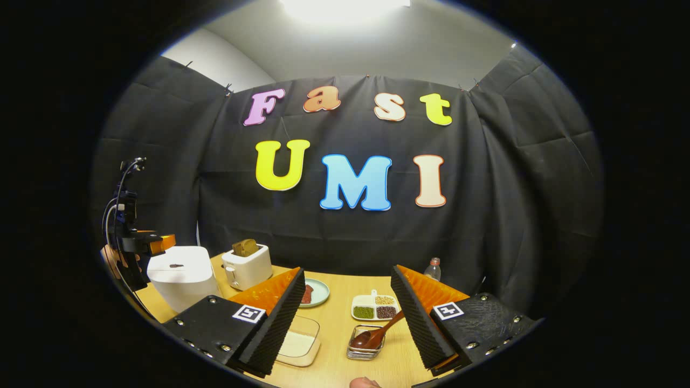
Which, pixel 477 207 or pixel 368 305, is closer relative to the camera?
pixel 368 305

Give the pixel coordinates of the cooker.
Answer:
(180, 277)

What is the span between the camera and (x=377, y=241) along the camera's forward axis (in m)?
0.832

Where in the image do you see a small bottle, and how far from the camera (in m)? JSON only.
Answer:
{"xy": [433, 268], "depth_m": 0.456}

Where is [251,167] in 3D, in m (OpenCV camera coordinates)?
(-0.565, -0.199, 0.911)

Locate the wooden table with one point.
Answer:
[334, 355]

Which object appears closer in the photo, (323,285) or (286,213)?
(323,285)

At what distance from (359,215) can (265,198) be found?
534mm

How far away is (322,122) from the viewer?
2.954 ft

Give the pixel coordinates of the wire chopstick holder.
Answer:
[367,347]

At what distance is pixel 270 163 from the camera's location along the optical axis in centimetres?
90.6

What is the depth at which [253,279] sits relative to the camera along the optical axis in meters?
0.528

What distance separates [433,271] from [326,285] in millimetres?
404

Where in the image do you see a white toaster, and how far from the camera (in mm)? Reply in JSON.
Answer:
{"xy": [247, 267], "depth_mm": 505}

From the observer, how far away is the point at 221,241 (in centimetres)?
91.7

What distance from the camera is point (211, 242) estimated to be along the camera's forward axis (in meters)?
0.920

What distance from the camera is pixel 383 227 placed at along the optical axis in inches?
32.80

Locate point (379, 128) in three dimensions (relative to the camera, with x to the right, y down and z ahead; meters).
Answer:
(0.179, -0.423, 0.872)

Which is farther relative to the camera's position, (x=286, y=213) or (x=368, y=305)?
(x=286, y=213)

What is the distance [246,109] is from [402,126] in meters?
1.065

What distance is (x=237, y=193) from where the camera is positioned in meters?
0.916

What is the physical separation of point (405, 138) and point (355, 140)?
0.888ft
